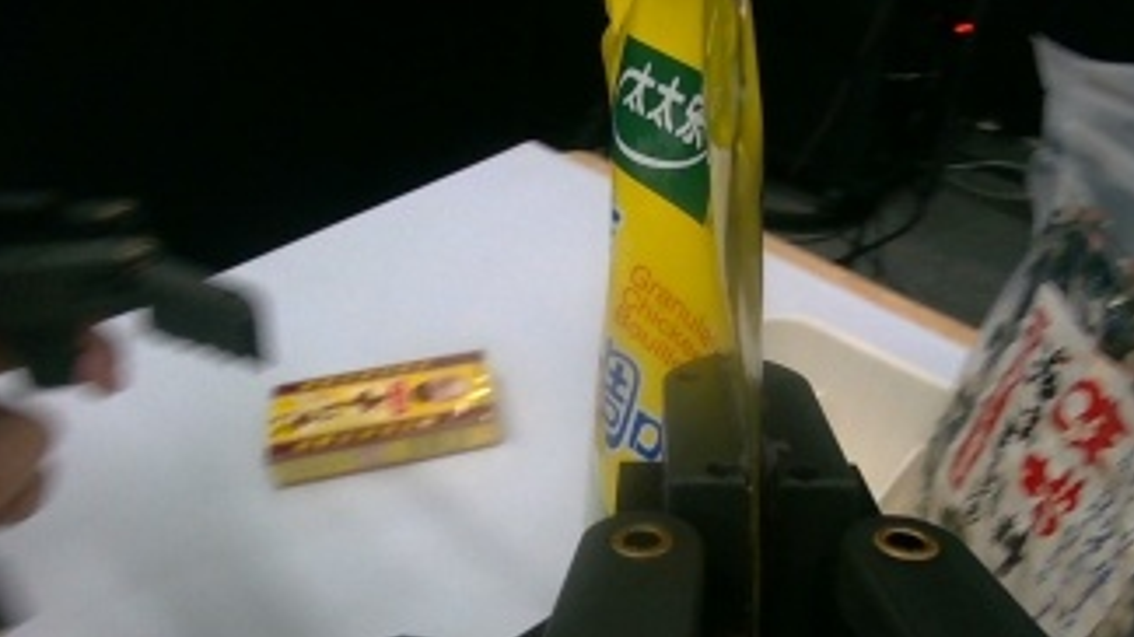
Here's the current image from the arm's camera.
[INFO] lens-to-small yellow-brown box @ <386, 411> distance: 16.5 inches
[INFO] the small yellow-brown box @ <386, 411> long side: 4.8 inches
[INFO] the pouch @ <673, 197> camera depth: 4.1 inches
